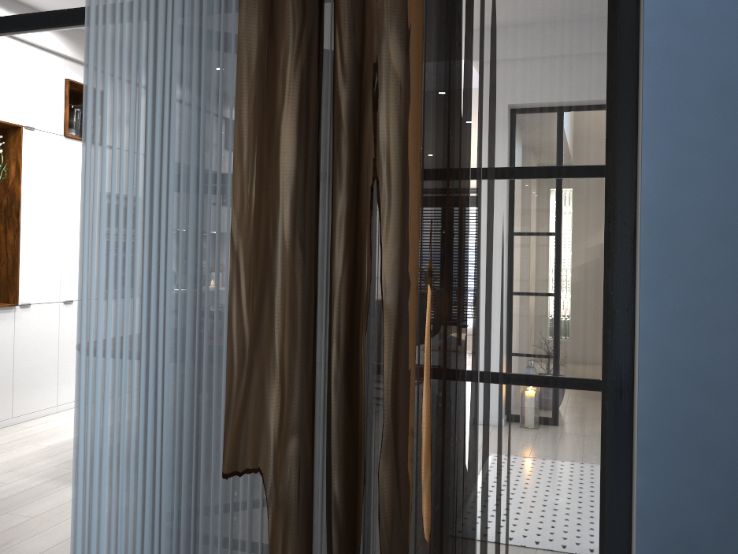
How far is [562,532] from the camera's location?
1.72 metres

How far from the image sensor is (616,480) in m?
1.67

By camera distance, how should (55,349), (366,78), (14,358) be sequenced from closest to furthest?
1. (366,78)
2. (14,358)
3. (55,349)

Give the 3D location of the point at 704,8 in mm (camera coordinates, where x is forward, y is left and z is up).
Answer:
(1699, -826, 662)

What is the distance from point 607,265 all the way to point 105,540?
144cm

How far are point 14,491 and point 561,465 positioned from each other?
11.6 feet

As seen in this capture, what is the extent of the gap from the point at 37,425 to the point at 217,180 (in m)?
4.76

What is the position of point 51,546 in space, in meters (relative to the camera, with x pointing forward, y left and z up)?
(3.34, 1.50, -1.27)

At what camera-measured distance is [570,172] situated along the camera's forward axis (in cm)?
169

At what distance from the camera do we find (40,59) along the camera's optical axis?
5.70 meters

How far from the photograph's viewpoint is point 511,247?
1745mm

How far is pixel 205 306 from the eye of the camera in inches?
67.1

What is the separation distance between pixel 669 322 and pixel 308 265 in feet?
3.00

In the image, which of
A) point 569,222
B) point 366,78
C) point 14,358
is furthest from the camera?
point 14,358

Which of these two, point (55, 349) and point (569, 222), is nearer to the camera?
point (569, 222)

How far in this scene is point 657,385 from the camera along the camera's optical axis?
176 centimetres

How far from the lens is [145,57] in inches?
69.3

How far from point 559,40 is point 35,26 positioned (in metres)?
1.61

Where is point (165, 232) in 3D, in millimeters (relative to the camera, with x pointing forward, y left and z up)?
(1743, 511, 113)

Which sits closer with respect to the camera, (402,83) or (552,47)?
(402,83)

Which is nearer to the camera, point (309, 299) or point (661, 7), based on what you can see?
point (309, 299)

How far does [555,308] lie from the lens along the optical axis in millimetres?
1715

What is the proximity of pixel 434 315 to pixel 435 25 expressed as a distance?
65 cm
